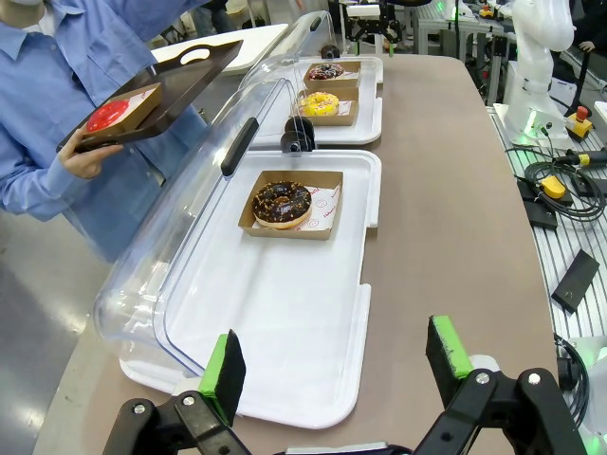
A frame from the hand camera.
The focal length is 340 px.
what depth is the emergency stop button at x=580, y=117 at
76.2 centimetres
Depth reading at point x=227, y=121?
40.0 centimetres
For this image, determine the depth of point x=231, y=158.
32.8 centimetres
